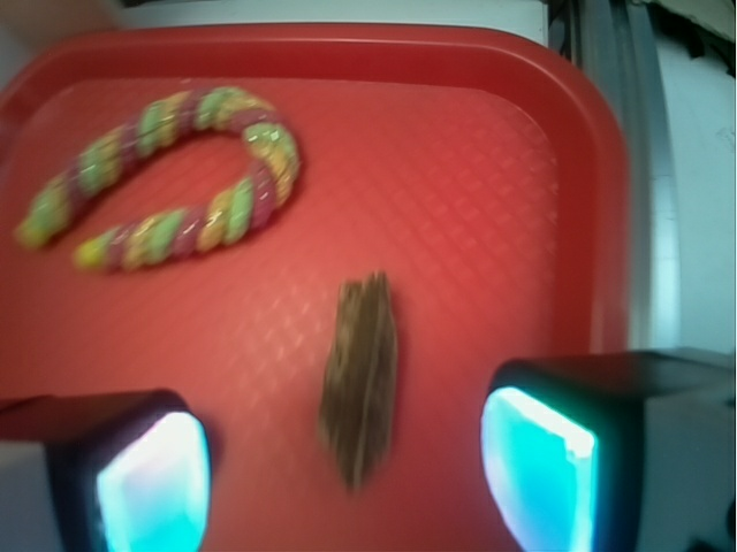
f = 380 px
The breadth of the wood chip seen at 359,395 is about 2.4 cm.
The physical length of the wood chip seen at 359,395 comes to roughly 7.2 cm.
